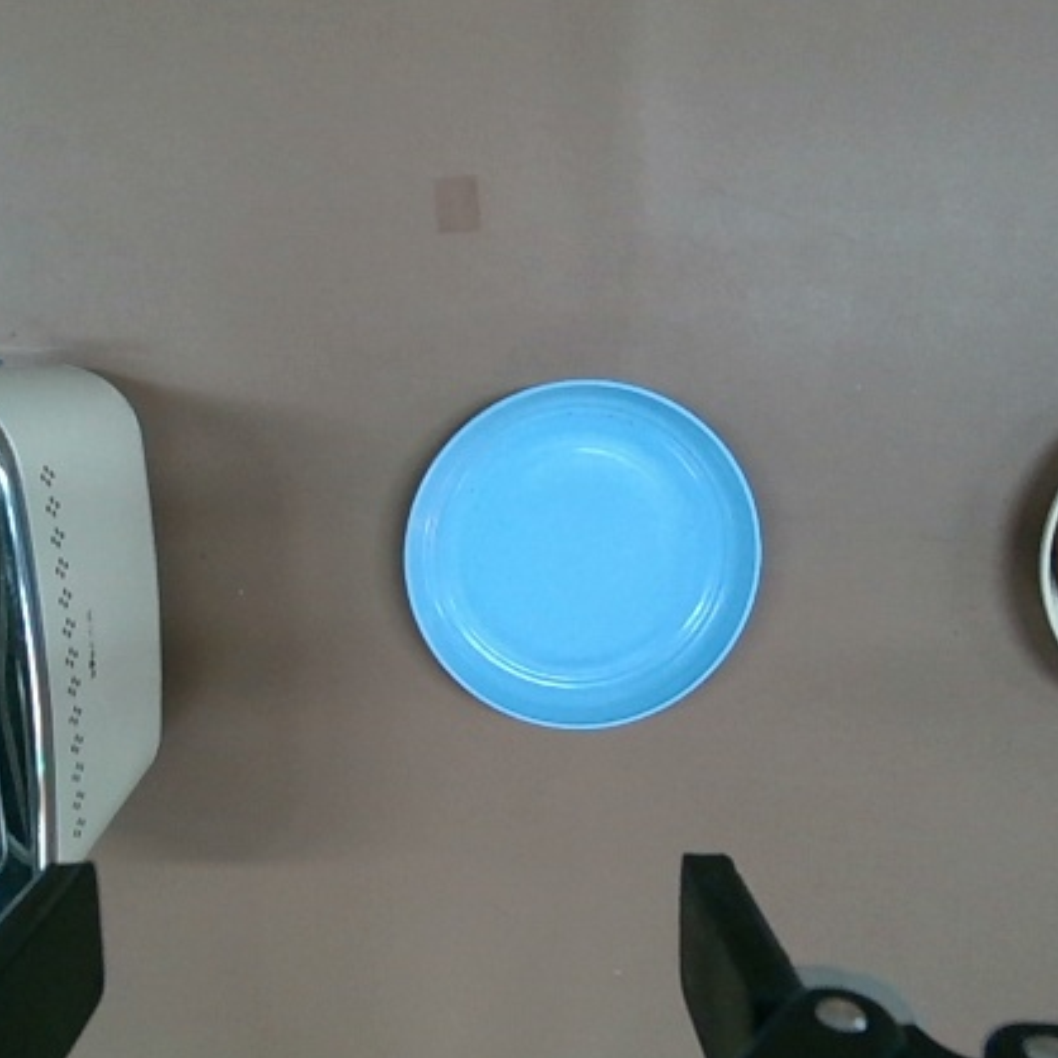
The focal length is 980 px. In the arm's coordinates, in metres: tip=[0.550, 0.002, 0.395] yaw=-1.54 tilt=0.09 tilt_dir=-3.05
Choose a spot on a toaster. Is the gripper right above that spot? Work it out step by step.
Toaster: at (82, 603)
Going straight down, the gripper lands at: (436, 501)
Offset right in the picture ≈ -0.156 m
Offset up in the picture ≈ -0.022 m
Picture right, in the arm's axes = (cos(yaw), sin(yaw)) = (cos(-1.54), sin(-1.54)) = (0.031, -1.000)
Picture up, in the arm's axes = (-sin(yaw), cos(yaw)) = (1.000, 0.031)
Move = offset right * picture right + offset up * picture up = -0.156 * (0.031, -1.000) + (-0.022) * (1.000, 0.031) = (-0.027, 0.155) m
Target = tip + move = (0.550, 0.002) + (-0.027, 0.155) = (0.523, 0.157) m
Length of the move = sqrt((-0.027)^2 + 0.155^2) = 0.157 m
Lined up (within 0.02 m)? 0.157 >= 0.02, so no
